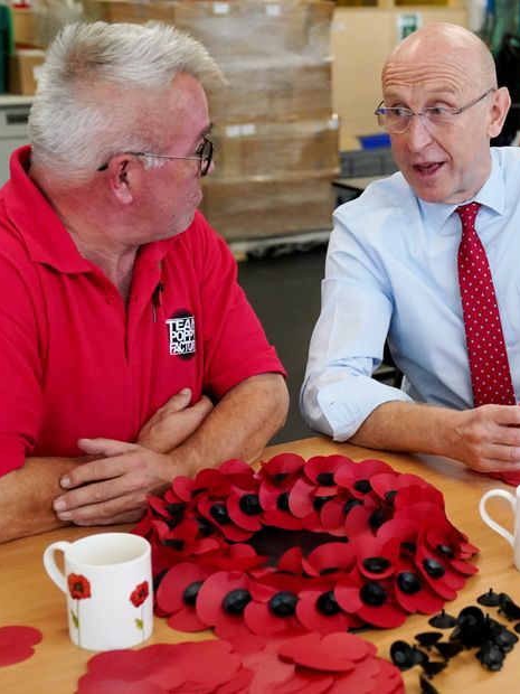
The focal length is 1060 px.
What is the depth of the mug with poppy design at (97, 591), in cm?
108.0
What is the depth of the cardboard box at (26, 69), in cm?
540.6
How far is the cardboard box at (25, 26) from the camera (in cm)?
600.0
